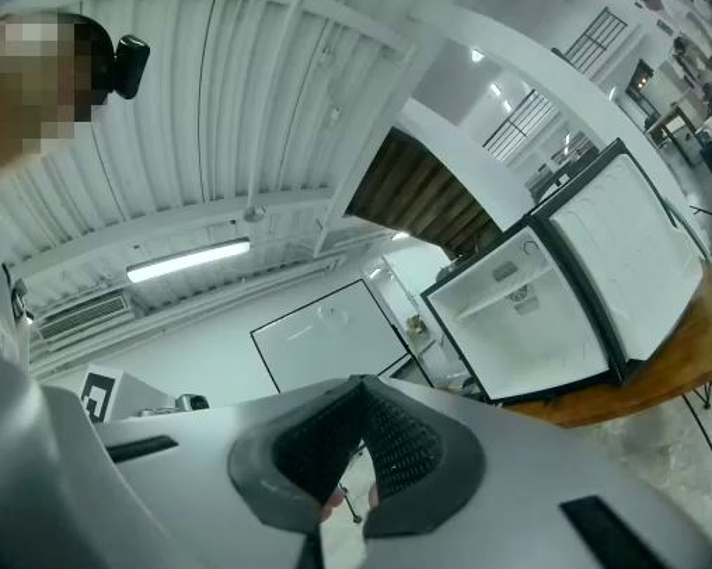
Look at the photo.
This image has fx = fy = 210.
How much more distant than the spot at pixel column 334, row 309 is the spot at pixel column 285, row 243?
Roughly 2.9 ft
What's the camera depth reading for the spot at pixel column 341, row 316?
Roughly 6.7 ft
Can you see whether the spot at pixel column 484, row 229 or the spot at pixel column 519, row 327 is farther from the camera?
The spot at pixel column 484, row 229
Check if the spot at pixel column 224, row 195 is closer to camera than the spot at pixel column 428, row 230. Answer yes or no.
Yes
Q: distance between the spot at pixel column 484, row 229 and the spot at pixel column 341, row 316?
Roughly 8.5 ft
